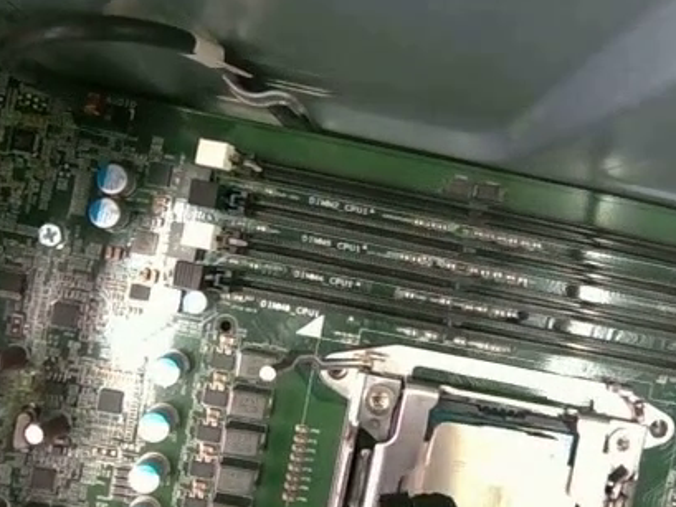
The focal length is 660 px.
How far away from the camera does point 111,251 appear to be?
0.588ft

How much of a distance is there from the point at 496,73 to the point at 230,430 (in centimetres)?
11.3

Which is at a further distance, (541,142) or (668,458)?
(668,458)

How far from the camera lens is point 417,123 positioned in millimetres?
169

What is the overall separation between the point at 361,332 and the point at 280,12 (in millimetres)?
95

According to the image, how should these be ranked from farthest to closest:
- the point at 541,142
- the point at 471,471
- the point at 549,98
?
the point at 471,471 > the point at 541,142 > the point at 549,98

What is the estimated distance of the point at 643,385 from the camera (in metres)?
0.18

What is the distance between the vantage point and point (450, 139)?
0.573ft

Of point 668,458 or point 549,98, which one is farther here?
point 668,458

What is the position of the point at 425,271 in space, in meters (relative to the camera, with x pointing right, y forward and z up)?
(0.024, 0.180, -0.005)

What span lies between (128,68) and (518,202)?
0.11 metres

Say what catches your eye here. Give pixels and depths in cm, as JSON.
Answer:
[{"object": "motherboard", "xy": [96, 365], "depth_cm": 18.0}]

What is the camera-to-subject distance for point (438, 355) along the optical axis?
7.11 inches

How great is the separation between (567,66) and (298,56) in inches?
2.15

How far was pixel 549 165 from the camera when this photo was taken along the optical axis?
17.0 cm

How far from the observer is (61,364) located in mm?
180

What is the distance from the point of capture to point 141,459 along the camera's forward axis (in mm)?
177

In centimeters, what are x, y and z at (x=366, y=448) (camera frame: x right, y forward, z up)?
(0.8, 17.9, -5.4)
